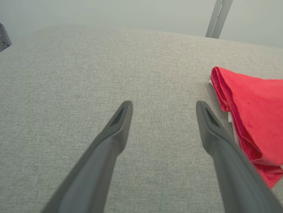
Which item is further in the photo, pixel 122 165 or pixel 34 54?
pixel 34 54

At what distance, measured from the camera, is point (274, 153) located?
159 mm

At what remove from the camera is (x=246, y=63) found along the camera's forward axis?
0.32 metres

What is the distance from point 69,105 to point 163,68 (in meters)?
0.17

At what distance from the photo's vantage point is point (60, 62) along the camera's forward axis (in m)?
0.29

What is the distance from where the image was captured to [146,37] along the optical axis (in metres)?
0.39

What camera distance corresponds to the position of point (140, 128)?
0.656 feet

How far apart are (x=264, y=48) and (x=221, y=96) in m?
0.35

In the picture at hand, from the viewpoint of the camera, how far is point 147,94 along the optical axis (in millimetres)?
237

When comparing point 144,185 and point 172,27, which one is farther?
point 172,27

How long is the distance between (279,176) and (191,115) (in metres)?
0.12

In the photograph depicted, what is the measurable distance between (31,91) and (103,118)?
115 millimetres

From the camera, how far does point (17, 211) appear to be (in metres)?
0.15

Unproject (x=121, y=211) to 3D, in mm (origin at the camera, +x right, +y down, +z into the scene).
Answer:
(-19, 99, 156)

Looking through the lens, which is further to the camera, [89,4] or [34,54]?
[89,4]

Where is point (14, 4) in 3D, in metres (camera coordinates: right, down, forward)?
(-0.546, -0.436, 0.683)

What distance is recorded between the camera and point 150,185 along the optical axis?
0.17 m

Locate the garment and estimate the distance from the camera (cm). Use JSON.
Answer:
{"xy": [277, 115], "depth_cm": 18.8}
